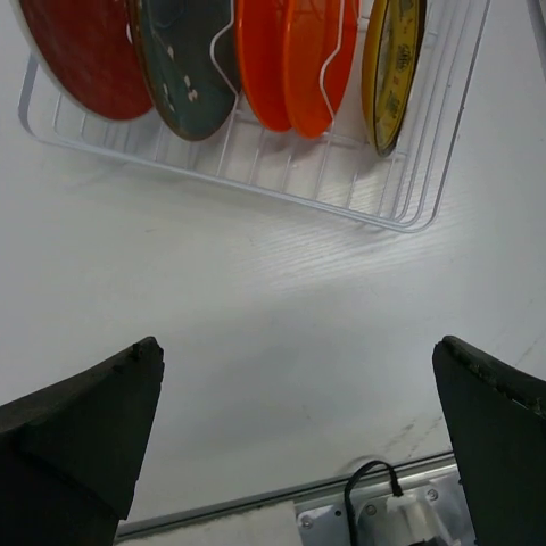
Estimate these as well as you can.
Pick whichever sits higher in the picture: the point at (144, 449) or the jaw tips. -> the jaw tips
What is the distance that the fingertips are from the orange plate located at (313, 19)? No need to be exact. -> 0.25 metres
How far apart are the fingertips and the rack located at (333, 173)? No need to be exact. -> 0.30 metres
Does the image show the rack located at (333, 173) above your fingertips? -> yes
